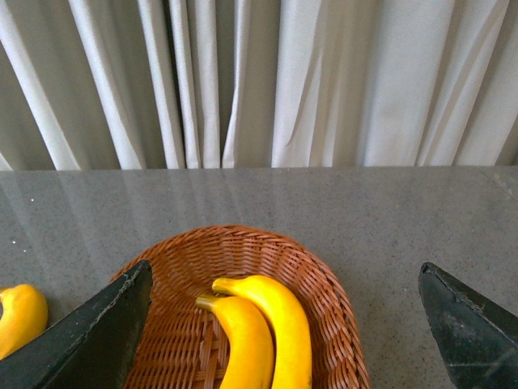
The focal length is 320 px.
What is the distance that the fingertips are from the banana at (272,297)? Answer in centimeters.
The gap is 22.9 cm.

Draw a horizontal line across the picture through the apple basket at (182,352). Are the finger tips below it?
No.

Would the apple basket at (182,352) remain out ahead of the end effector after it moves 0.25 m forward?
No.

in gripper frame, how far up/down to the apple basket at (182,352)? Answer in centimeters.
The gripper should go 21.3 cm down.

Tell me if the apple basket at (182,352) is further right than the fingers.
No.

